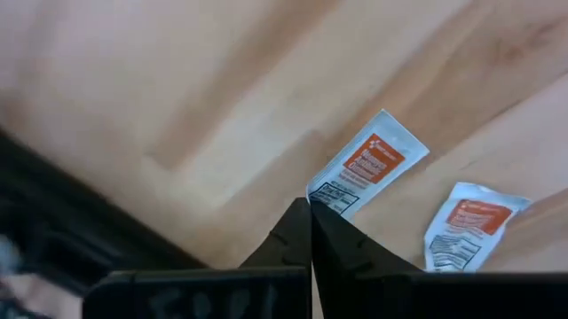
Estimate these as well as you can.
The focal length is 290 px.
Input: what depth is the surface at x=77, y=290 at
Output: 0.178m
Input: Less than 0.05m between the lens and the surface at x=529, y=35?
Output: no
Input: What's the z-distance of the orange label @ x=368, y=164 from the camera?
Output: 0.114m
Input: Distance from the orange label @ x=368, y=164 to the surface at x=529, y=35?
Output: 0.067m
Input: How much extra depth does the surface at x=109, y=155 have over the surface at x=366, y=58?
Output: 0.050m
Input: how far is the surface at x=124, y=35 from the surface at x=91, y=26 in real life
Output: 0.014m
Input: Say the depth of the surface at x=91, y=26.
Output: 0.116m
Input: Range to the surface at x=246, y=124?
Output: 0.131m
